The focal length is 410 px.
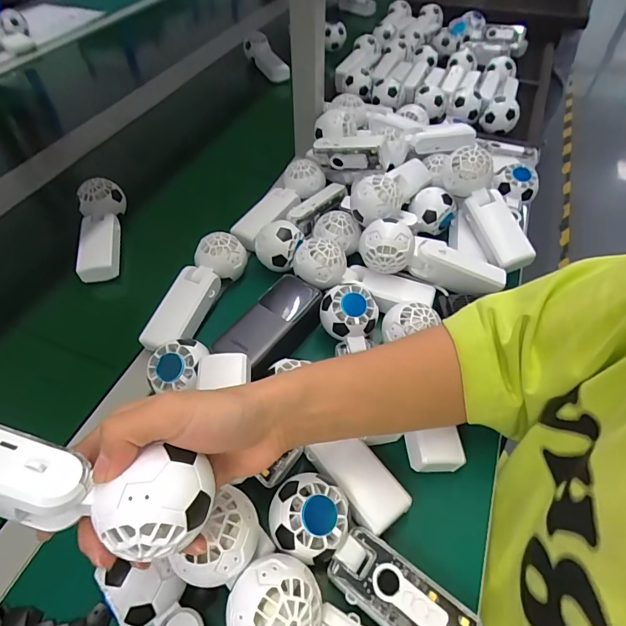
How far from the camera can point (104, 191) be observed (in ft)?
1.87

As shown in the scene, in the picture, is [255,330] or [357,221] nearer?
[255,330]

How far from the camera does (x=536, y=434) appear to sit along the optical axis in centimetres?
30.8

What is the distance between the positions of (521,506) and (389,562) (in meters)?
0.12

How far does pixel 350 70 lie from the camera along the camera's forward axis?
0.77 meters

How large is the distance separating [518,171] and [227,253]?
1.387ft

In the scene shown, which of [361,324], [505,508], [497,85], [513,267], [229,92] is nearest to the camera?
[505,508]

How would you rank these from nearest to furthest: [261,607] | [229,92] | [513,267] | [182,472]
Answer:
1. [182,472]
2. [261,607]
3. [513,267]
4. [229,92]

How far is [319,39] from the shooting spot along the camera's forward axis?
61.2cm

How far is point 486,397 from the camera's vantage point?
329 millimetres

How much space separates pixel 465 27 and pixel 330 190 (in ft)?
2.16

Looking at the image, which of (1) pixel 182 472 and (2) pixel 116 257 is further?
(2) pixel 116 257

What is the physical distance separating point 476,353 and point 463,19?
0.92 meters

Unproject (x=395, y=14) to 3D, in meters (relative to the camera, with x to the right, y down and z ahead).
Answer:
(0.188, -0.684, 0.927)

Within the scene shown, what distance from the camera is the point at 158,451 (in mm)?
218

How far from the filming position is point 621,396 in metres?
0.24

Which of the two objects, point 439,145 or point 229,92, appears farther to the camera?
point 229,92

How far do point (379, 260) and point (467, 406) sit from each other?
189 millimetres

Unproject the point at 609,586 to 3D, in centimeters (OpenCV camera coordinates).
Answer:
(15.1, 13.9, 20.6)

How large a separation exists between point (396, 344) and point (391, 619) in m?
0.20

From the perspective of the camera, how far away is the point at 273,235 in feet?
1.59

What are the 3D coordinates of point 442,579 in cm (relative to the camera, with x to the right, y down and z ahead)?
(10.5, 21.6, 32.8)

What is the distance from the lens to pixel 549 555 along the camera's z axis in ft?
0.87
